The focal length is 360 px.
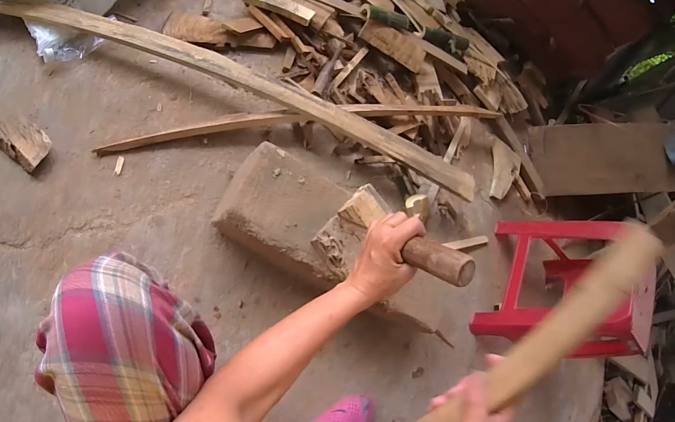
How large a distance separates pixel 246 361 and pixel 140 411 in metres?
0.127

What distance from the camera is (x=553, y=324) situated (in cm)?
25.2

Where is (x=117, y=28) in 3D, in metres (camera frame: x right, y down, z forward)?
(-0.440, -0.390, 0.558)

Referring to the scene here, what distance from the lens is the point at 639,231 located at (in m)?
0.220

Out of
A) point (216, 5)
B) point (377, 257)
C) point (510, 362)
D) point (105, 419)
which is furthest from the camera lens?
point (216, 5)

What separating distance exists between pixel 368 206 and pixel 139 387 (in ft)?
1.484

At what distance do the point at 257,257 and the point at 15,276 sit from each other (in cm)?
47.9

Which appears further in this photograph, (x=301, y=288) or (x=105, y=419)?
(x=301, y=288)

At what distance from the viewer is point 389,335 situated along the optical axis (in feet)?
2.567

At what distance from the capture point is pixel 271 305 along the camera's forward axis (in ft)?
2.185

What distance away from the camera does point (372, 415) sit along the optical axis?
0.724m

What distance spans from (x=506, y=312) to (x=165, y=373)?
2.830ft

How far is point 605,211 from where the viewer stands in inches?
51.08

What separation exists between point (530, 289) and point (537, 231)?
0.385m

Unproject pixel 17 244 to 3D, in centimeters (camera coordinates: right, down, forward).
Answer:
(-56.9, 4.4, 44.2)

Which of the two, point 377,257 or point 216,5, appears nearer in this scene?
point 377,257

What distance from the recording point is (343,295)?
409mm

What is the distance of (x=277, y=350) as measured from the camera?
0.331 m

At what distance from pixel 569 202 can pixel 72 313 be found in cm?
158.8

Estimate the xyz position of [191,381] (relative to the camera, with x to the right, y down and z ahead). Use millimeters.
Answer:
(-121, 141, 254)

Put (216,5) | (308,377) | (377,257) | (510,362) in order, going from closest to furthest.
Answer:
1. (510,362)
2. (377,257)
3. (308,377)
4. (216,5)

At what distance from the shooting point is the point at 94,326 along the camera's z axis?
0.575 ft
